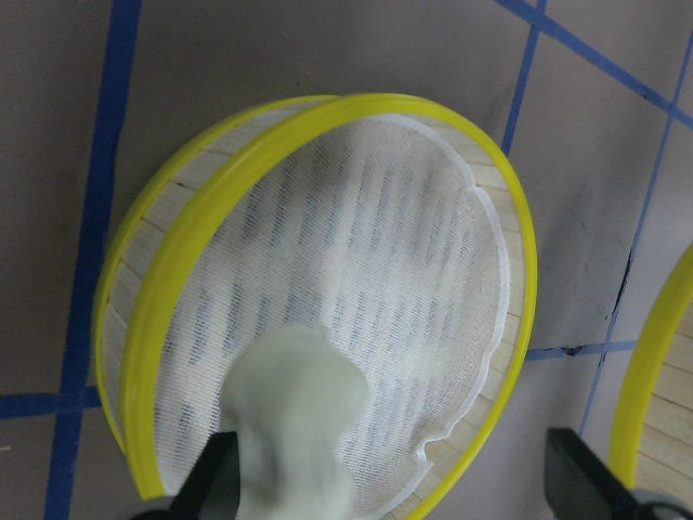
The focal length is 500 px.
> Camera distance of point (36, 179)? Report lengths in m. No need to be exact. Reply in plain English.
The camera's distance to point (36, 179) comes out to 0.18 m.
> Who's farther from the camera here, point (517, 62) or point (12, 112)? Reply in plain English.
Of the two, point (517, 62) and point (12, 112), the farther is point (517, 62).
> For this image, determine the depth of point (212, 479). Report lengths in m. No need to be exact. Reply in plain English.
Point (212, 479) lies at roughly 0.12 m from the camera.
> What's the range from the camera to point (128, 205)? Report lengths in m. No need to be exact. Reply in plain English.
The camera sees point (128, 205) at a depth of 0.20 m.
